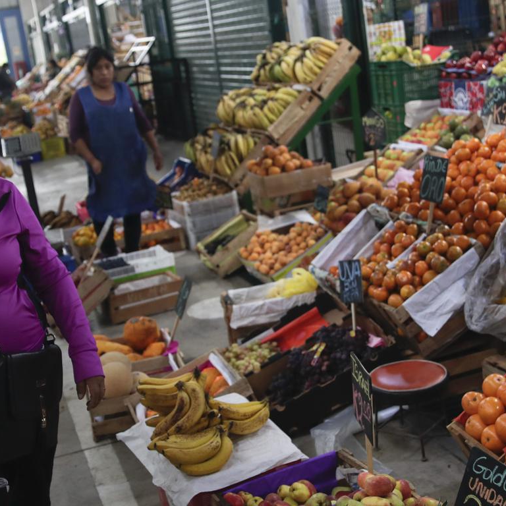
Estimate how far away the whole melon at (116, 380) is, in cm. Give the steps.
Opposite edges: (116, 361), (116, 397)
Real size ~ 18.0 cm
Size in pixels = 397 - 361 = 36 px
Focal length ~ 760 px
Distance = focal length * real size / size in pixels = 760 * 18.0 / 36 = 380.0 cm
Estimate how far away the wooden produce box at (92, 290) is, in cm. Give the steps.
Opposite edges: (79, 273), (92, 312)
Real size ~ 28.3 cm
Size in pixels = sqrt((92 - 79)**2 + (312 - 273)**2) = 41 px
Distance = focal length * real size / size in pixels = 760 * 28.3 / 41 = 524.6 cm
